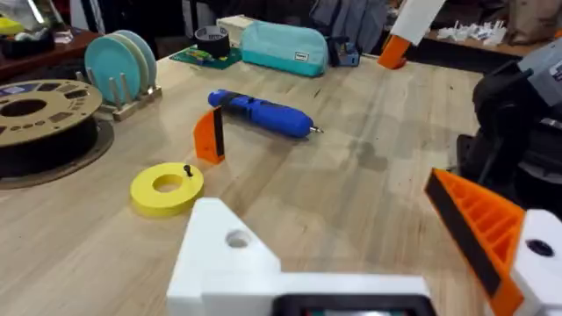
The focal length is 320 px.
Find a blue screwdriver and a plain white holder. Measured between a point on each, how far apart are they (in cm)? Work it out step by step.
Blue screwdriver: at (264, 112), depth: about 52.9 cm
Plain white holder: at (220, 255), depth: about 12.0 cm
Gap in the image plane: about 11.5 cm
Depth gap = 52.9 - 12.0 = 40.9 cm
Straight-line distance = sqrt(gap in the image plane^2 + depth gap^2) = sqrt(11.5^2 + 40.9^2) = 42.5 cm
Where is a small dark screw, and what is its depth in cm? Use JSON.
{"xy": [186, 169], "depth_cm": 41.3}
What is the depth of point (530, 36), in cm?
165.4
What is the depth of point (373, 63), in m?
0.864
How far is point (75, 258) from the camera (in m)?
0.326
